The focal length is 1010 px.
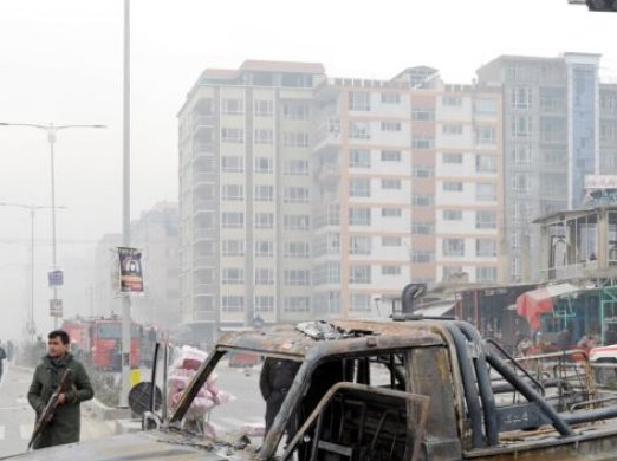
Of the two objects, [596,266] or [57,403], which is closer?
[57,403]

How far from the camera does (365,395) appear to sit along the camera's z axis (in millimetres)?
5594

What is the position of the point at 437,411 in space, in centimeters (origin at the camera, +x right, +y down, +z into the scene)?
(76, 107, 593)

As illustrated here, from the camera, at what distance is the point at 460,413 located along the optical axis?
6040 mm

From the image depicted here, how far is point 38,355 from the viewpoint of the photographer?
1936 inches

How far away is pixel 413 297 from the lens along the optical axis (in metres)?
7.97

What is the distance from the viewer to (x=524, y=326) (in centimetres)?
4134

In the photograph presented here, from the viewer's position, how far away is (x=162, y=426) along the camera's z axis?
690cm

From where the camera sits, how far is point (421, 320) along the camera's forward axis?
6.48 meters

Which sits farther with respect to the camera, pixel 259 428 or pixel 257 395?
pixel 257 395

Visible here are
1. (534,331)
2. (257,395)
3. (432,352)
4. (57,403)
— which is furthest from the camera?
(534,331)

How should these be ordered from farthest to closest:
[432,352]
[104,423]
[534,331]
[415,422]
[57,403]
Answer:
[534,331] → [104,423] → [57,403] → [432,352] → [415,422]

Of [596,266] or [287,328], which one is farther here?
[596,266]

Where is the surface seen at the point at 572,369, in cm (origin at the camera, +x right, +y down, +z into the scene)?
(238, 125, 914)

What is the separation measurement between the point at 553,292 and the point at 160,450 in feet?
105

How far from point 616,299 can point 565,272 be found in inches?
289

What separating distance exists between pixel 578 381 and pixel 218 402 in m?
3.16

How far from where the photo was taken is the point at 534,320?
118 ft

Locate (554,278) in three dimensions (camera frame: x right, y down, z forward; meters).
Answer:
(10.26, 2.00, 42.33)

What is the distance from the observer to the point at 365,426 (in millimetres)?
6226

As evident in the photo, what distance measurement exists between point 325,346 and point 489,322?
123ft

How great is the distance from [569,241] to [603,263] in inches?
160

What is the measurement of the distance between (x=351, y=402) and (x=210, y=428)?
112cm
